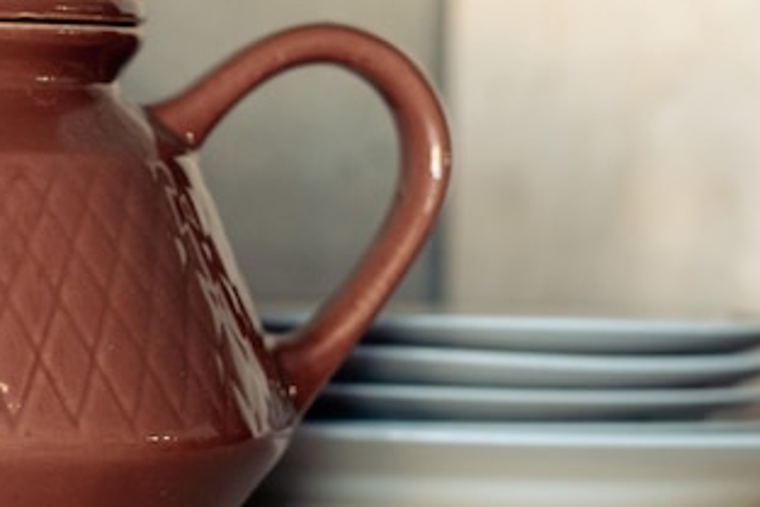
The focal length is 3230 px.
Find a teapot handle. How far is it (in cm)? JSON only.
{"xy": [409, 195], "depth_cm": 84.3}
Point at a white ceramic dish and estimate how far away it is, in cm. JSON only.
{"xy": [564, 333], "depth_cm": 89.1}
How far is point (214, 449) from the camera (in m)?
0.779
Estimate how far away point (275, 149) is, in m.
1.072
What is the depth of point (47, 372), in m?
0.760
